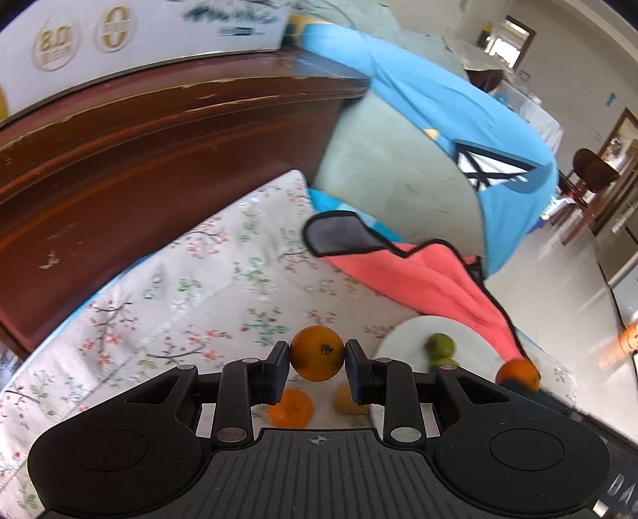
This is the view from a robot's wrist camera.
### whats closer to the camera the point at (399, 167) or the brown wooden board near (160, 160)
the brown wooden board near (160, 160)

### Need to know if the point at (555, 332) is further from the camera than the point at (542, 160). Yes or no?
yes

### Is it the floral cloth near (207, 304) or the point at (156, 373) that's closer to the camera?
the point at (156, 373)

